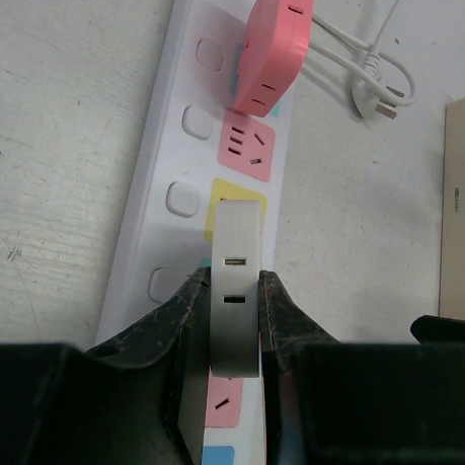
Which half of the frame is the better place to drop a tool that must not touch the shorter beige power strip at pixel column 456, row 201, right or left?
Left
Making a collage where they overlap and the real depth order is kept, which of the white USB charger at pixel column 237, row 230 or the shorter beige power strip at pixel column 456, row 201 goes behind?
The shorter beige power strip
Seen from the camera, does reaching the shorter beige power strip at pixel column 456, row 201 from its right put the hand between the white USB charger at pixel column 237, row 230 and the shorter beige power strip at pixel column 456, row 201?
No
